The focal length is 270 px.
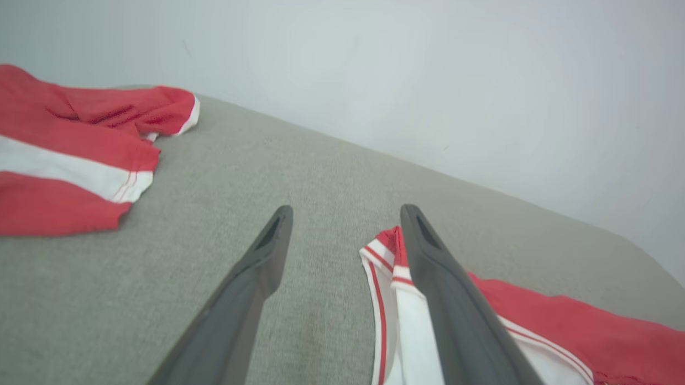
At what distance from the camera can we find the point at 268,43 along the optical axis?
528 millimetres

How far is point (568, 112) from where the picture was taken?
22.42 inches

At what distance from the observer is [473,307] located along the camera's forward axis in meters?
0.06

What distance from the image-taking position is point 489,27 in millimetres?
504

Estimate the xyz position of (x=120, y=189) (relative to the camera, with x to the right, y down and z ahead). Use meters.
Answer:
(-0.176, -0.002, 0.207)

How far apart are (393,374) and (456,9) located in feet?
1.94

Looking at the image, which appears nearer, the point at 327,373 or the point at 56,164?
the point at 327,373

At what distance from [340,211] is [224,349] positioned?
0.21 metres

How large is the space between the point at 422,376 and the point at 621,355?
0.613 ft

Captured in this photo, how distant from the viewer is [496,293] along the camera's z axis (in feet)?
0.76

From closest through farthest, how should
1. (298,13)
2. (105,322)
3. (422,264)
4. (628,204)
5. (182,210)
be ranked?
(422,264) < (105,322) < (182,210) < (298,13) < (628,204)

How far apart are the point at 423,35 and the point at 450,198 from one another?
0.34m

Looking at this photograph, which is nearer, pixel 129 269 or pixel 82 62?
pixel 129 269

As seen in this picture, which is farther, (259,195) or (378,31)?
(378,31)

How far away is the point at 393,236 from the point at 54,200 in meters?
0.25

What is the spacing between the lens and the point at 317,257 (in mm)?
218

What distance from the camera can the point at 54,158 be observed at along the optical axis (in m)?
0.20

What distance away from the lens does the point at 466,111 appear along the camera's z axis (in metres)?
0.58

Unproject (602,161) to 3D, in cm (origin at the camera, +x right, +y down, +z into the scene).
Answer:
(62.8, -7.6, 61.7)

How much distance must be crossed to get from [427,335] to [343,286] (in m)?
0.07

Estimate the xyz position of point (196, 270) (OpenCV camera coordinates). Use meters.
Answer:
(-0.101, 0.054, 0.181)

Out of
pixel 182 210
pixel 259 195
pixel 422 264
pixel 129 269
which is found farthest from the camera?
pixel 259 195

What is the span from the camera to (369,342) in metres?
0.18
